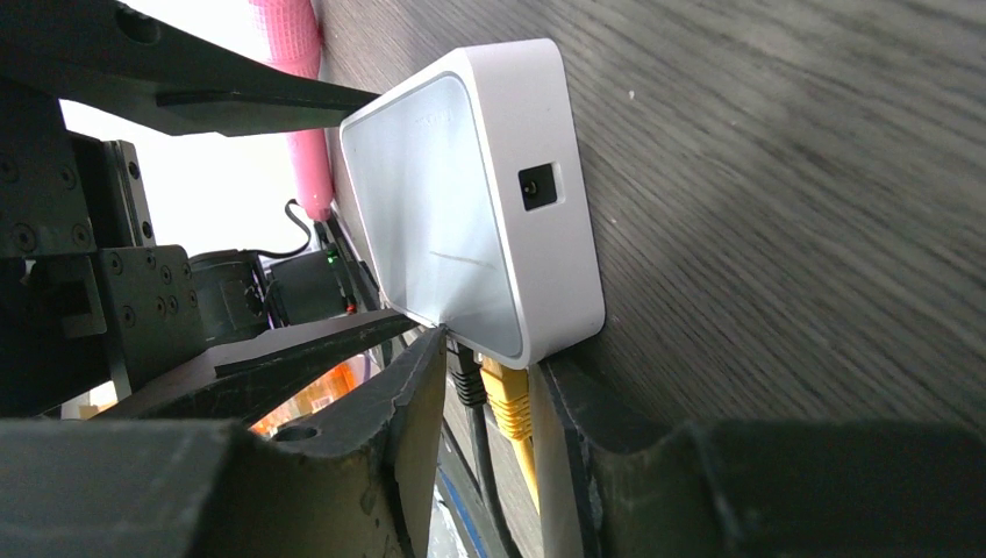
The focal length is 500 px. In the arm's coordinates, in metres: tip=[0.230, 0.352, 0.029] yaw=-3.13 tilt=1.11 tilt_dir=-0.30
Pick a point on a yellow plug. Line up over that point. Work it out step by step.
Yellow plug: at (515, 407)
Spot straight below the gripper: (531, 322)
Offset right in the picture ≈ 0.019 m, after correcting for the viewing angle (in raw pixels, the point is left of the landing spot)
Offset up in the picture ≈ -0.013 m
Picture right, in the arm's axes = (cos(yaw), sin(yaw)) = (cos(-3.13), sin(-3.13)) = (-1.000, -0.012)
Picture up, in the arm's axes = (-sin(yaw), cos(yaw)) = (0.012, -1.000)
Move = offset right · picture right + offset up · picture up = 0.019 · (-1.000, -0.012) + (-0.013) · (0.012, -1.000) = (-0.019, 0.013) m
New position = tip + move = (0.230, 0.352) + (-0.019, 0.013) = (0.211, 0.365) m
Length of the move = √((-0.019)² + 0.013²) = 0.023 m
Lined up already (within 0.02 m)? 0.023 ≥ 0.02, so no
